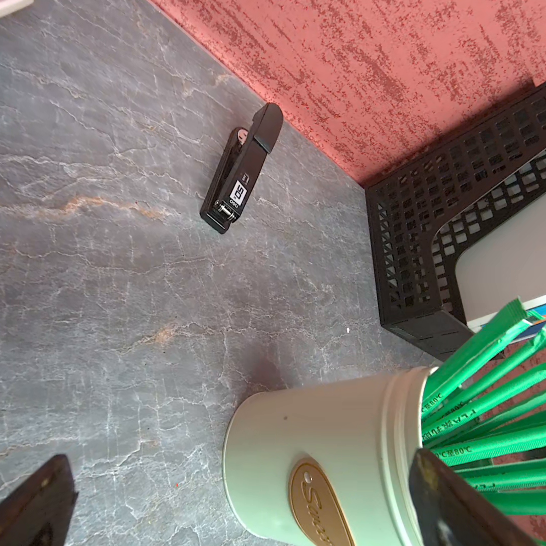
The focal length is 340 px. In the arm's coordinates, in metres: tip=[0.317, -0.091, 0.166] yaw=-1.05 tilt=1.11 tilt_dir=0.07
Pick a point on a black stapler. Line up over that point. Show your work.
Black stapler: pixel (249, 145)
Going straight down, the gripper lands at: (67, 464)
Gap right in the picture: about 0.102 m
Gap up in the picture: about 0.268 m
Picture right, in the arm's axes = (cos(yaw), sin(yaw)) = (cos(-1.05), sin(-1.05)) = (0.498, -0.867)
Picture up, in the arm's axes = (-sin(yaw), cos(yaw)) = (0.867, 0.498)
Move = gap right * picture right + gap up * picture up = 0.102 * (0.498, -0.867) + 0.268 * (0.867, 0.498) = (0.283, 0.045) m
Target = tip + move = (0.317, -0.091) + (0.283, 0.045) = (0.600, -0.046) m
Distance to move = sqrt(0.283^2 + 0.045^2) = 0.287 m
Lined up to begin with (within 0.02 m)? 0.287 >= 0.02, so no
